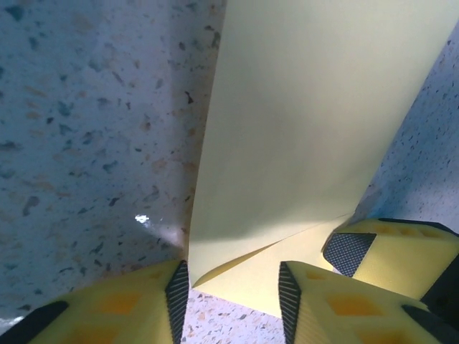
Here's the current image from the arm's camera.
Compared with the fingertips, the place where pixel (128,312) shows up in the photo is lower.
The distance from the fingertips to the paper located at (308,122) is 6 cm.
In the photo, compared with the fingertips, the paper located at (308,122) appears higher.
